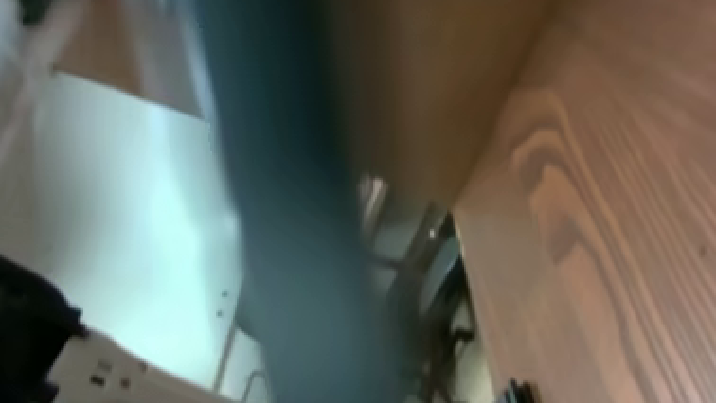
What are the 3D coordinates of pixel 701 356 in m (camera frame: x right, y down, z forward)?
(0.200, 0.090, 0.342)

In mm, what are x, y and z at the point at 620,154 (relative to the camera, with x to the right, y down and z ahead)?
(213, -38, 494)

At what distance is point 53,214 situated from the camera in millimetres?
2724

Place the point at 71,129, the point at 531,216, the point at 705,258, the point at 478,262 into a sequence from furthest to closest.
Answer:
the point at 71,129 → the point at 478,262 → the point at 531,216 → the point at 705,258

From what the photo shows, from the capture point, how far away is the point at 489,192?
758mm

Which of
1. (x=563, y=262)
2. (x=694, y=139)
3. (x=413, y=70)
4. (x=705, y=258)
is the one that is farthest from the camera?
(x=413, y=70)

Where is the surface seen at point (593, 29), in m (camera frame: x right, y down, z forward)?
(0.233, -0.169, 0.609)

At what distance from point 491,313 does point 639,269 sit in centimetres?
24.1

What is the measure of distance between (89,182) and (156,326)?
75.9 cm

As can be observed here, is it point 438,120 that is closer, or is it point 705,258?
point 705,258

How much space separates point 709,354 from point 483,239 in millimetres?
393

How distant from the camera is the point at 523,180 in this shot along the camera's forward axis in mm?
664

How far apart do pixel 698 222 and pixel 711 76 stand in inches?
4.18

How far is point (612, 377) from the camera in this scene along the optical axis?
414mm

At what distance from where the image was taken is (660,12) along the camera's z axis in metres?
0.501

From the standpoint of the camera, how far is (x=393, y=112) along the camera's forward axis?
2.632ft

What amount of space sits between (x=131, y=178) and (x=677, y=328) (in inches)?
101.63

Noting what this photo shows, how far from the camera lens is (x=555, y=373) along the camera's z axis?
0.486 meters

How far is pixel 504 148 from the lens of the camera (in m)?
0.751

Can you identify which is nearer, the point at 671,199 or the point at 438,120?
the point at 671,199

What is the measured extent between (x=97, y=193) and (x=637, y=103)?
101.55 inches

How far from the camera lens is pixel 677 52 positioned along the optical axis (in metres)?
0.462

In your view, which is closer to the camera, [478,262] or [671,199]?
[671,199]
